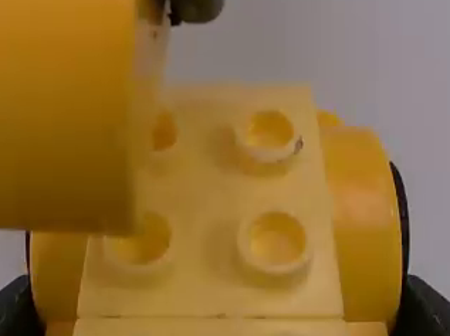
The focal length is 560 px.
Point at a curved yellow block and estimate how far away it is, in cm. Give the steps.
Position in the image: (359, 177)
Edge pixels: (353, 127), (379, 320)
Apparent size = √((379 − 353)² + (320 − 127)²) = 195 px
Physical size ≈ 3.0 cm
Depth = focal length × physical size ÷ apparent size = 560 × 3.0 ÷ 195 = 8.6 cm
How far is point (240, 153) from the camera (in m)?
0.079
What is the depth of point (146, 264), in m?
0.067
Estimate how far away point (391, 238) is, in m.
0.082
